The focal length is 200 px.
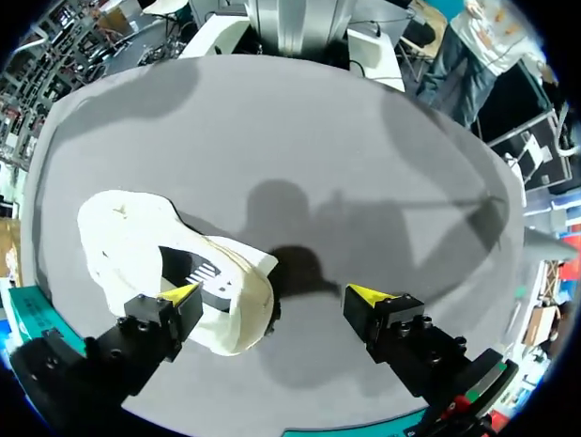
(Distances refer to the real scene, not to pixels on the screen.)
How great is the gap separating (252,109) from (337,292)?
25.6 cm

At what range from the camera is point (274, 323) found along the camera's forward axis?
0.702 feet

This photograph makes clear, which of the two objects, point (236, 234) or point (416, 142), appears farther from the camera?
point (416, 142)

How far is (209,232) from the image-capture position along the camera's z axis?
0.218 metres

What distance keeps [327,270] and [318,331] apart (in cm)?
8.0

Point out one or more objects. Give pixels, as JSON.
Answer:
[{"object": "shoe", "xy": [145, 260]}]

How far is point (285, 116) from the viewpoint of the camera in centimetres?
23.5

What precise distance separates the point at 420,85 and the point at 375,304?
1.876 metres

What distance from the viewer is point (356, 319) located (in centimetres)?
9.3

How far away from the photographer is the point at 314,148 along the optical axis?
0.234m

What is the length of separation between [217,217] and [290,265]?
3.96 inches

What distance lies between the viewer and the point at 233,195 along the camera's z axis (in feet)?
0.732

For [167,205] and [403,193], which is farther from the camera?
[403,193]

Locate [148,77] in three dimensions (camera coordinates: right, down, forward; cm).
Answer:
(-26.2, -26.5, 22.7)

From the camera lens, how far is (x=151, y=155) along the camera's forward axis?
219 mm

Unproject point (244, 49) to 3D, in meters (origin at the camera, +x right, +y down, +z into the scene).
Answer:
(-0.157, -0.607, 0.506)

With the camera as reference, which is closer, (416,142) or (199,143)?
(199,143)

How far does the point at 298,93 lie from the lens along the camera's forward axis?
0.785 feet
